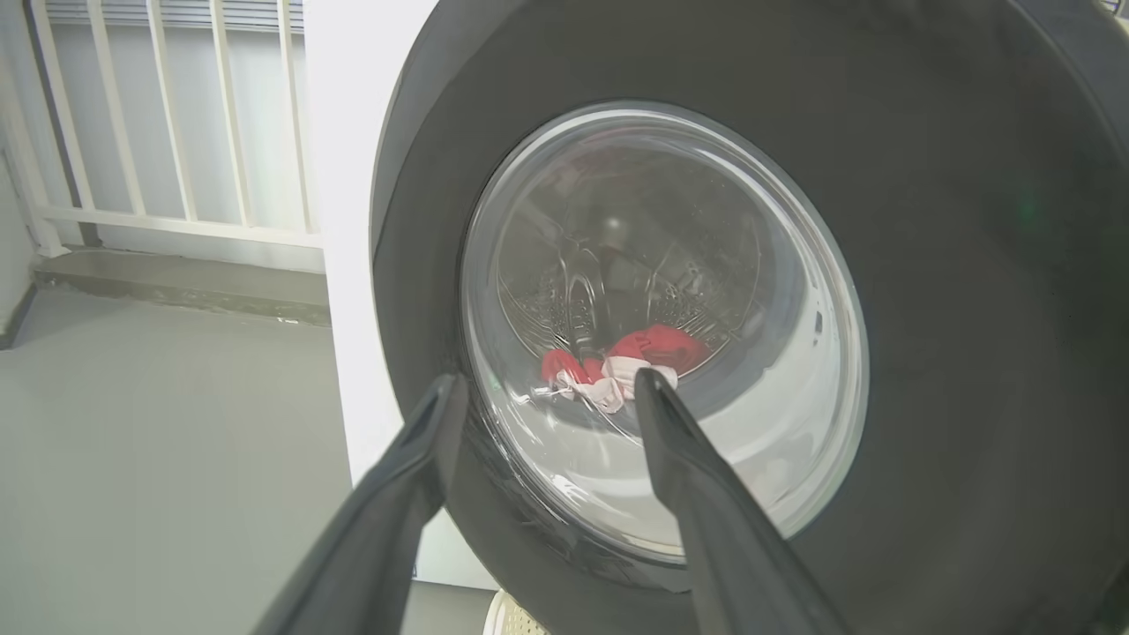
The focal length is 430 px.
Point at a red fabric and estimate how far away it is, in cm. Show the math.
Location: (660, 345)
Opposite edges: (624, 337), (705, 358)
Apparent size = √((705 - 624)² + (358 - 337)²) = 84 px
Physical size ≈ 9.8 cm
Distance from the camera = focal length · physical size / apparent size = 430 · 9.8 / 84 = 50.2 cm
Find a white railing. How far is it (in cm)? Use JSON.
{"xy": [135, 217], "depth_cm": 125.1}
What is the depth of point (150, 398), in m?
0.926
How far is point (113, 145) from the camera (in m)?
1.171
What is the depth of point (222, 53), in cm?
105.3
